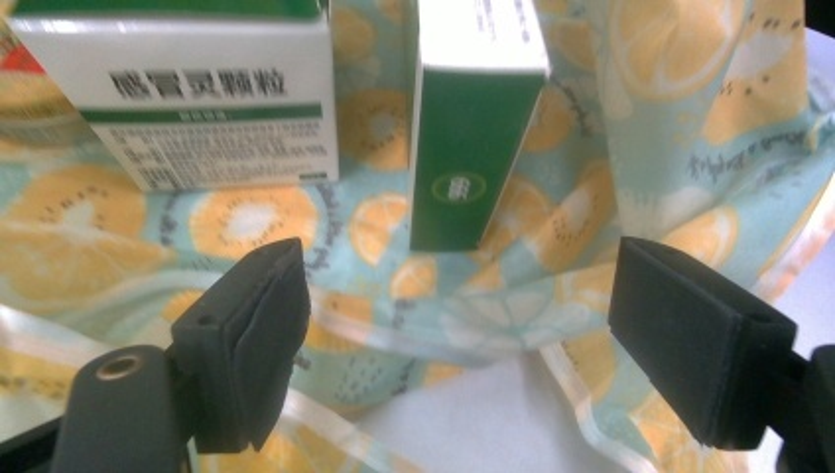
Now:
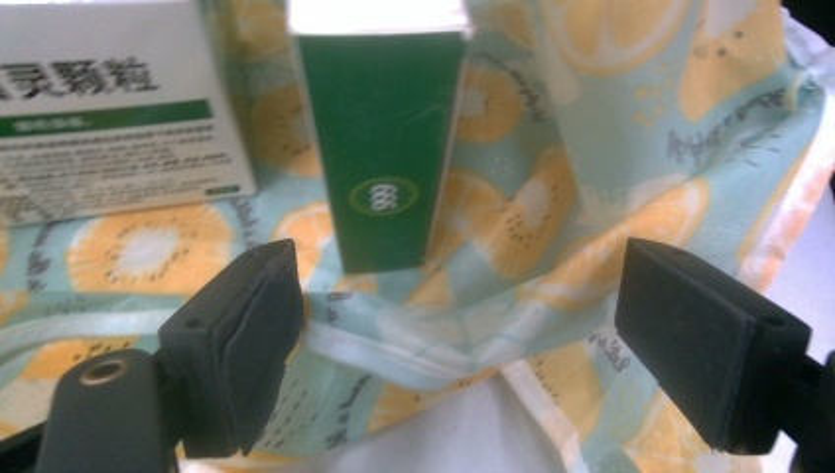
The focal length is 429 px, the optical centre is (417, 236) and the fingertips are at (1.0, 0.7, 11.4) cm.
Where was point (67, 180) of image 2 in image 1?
[200, 159]
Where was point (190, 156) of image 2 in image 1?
[294, 147]
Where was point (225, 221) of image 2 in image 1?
[312, 202]
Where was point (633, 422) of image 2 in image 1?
[639, 393]
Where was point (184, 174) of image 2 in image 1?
[286, 160]
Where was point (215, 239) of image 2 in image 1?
[304, 216]
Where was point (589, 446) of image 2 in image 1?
[600, 408]
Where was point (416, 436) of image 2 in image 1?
[460, 390]
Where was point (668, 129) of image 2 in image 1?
[693, 148]
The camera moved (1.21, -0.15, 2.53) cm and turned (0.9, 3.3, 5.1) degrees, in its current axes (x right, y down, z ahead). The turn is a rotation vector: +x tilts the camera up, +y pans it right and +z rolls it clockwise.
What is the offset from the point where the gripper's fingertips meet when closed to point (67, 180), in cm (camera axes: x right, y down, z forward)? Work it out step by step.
Match in image 1: (200, 159)
Lens distortion: small
With the camera's turn undone = (200, 159) rotated by (-0.9, -3.3, -5.1) degrees = (163, 185)
Shift in x = 163 - 67 = 96 px
Pixels from centre = 163 - 417 = -254 px
Depth = (focal length * move right - pixels from centre * move ahead) / shift = (429 * 1.21 - (-254) * 2.53) / 96 = (519.09 - (-642.62)) / 96 = 1161.71 / 96 = 12.1 cm
Right of the camera = (x - centre x) * depth / focal length = (67 - 417) * 12.1 / 429 = -9.9 cm
Down from the camera = (y - centre y) * depth / focal length = (180 - 236) * 12.1 / 429 = -1.6 cm
From the fingertips = (right, down, depth) - fingertips = (-9.9, -1.6, 12.1) - (1.0, 0.7, 11.4) = (-10.9, -2.3, 0.7) cm
Would closing now pinch that exact spot? no
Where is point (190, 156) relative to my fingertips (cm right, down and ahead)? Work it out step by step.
Match in image 1: (294, 147)
Lens distortion: small
With the camera's turn undone = (294, 147) rotated by (-0.9, -3.3, -5.1) degrees = (260, 165)
Shift in x = 260 - 190 = 70 px
Pixels from centre = 260 - 417 = -157 px
Depth = (focal length * move right - pixels from centre * move ahead) / shift = (429 * 1.21 - (-157) * 2.53) / 70 = (519.09 - (-397.21)) / 70 = 916.3 / 70 = 13.1 cm
Right of the camera = (x - centre x) * depth / focal length = (190 - 417) * 13.1 / 429 = -6.9 cm
Down from the camera = (y - centre y) * depth / focal length = (156 - 236) * 13.1 / 429 = -2.4 cm
From the fingertips = (right, down, depth) - fingertips = (-6.9, -2.4, 13.1) - (1.0, 0.7, 11.4) = (-7.9, -3.1, 1.7) cm
Would closing now pinch that exact spot? no
